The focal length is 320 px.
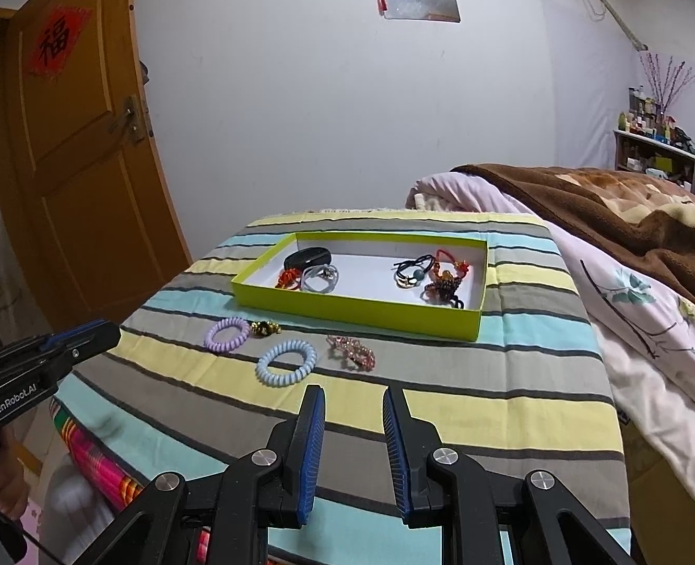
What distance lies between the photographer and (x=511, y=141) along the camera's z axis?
1449 millimetres

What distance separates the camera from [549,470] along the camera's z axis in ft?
0.478

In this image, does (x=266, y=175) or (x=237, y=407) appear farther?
(x=266, y=175)

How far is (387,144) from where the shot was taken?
138.2 centimetres

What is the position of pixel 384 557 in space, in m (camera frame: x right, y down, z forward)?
(0.019, 0.143, 0.122)

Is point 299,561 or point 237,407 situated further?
point 237,407

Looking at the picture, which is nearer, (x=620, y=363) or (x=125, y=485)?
(x=125, y=485)

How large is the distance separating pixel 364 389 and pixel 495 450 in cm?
10.9

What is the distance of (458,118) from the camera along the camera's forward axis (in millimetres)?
1359

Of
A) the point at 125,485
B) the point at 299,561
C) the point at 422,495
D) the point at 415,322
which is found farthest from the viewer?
the point at 415,322

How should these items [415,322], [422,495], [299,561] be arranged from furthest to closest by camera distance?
[415,322]
[299,561]
[422,495]

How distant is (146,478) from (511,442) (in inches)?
10.41

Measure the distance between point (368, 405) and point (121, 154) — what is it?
1.203m

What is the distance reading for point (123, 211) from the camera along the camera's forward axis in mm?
993

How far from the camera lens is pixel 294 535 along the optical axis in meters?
0.138

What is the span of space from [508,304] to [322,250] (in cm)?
25.0

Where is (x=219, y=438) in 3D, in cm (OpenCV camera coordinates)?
(-9.8, 11.5, 20.8)

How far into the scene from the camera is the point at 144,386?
26.8cm

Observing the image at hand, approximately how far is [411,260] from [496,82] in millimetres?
1509

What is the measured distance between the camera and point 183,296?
0.421 m

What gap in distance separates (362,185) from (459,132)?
560mm

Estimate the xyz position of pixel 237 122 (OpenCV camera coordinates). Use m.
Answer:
(-0.471, -0.705, 1.219)

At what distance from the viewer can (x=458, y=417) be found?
20.1cm
